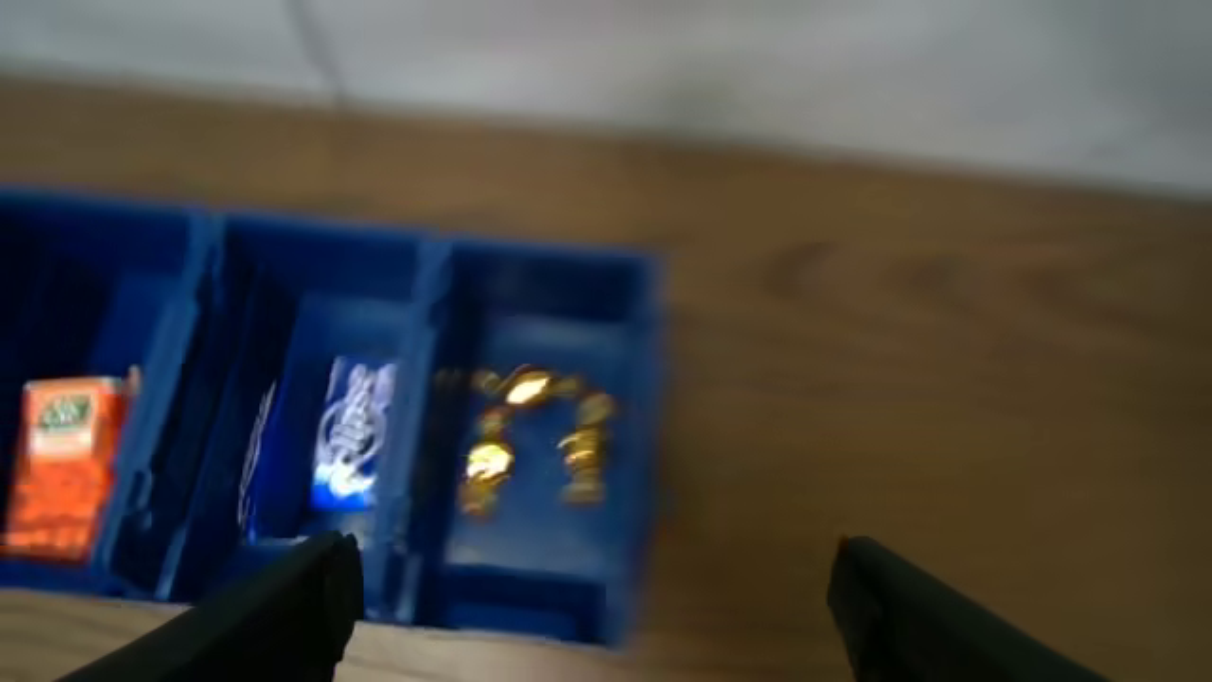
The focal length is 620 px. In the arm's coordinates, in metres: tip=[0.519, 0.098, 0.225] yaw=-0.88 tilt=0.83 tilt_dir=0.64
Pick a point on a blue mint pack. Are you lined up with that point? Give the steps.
Blue mint pack: pixel (351, 434)
Going straight down, the gripper lands at: (579, 555)
Error right in the picture ≈ -0.111 m
Error up in the picture ≈ 0.051 m
Picture right, in the arm's axes = (cos(yaw), sin(yaw)) = (cos(-0.88), sin(-0.88)) = (0.637, -0.771)
Picture up, in the arm's axes = (-sin(yaw), cos(yaw)) = (0.771, 0.637)
Move = error right × picture right + error up × picture up = -0.111 × (0.637, -0.771) + 0.051 × (0.771, 0.637) = (-0.031, 0.118) m
Target = tip + move = (0.519, 0.098) + (-0.031, 0.118) = (0.488, 0.216) m
Length of the move = √((-0.031)² + 0.118²) = 0.122 m
Lined up (within 0.02 m)? 0.122 ≥ 0.02, so no
